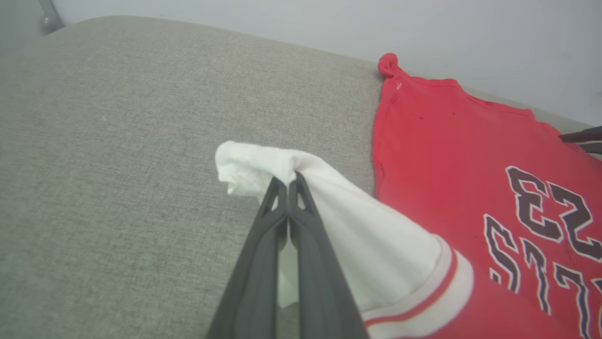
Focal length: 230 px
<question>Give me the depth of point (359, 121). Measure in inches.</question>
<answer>9.5 inches</answer>
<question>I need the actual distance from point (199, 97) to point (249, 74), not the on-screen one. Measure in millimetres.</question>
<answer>70 millimetres</answer>
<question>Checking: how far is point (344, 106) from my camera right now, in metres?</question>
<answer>0.255 metres</answer>
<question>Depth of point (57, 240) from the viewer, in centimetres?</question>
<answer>12.6 centimetres</answer>
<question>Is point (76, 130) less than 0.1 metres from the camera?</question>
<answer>No</answer>
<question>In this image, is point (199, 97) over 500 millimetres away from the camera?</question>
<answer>No</answer>
